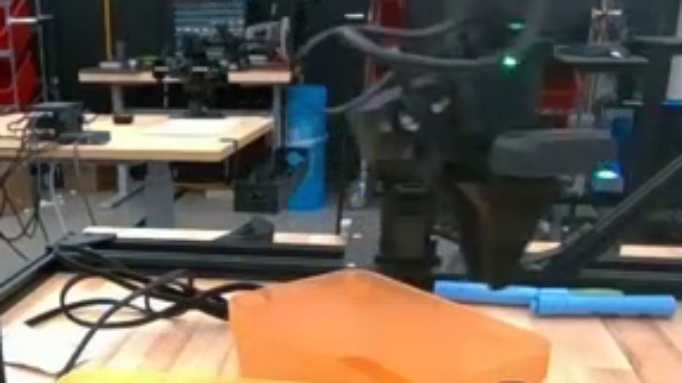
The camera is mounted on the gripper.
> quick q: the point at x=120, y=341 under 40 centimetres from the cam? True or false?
False
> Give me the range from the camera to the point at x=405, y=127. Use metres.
Approx. 0.452 metres
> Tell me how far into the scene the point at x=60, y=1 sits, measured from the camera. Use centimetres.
Approx. 481.6 centimetres
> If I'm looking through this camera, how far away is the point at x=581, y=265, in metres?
Approx. 0.757 metres
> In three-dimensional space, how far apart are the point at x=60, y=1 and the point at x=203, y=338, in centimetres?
Approx. 469.9 centimetres
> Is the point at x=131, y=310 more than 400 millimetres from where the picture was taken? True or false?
True
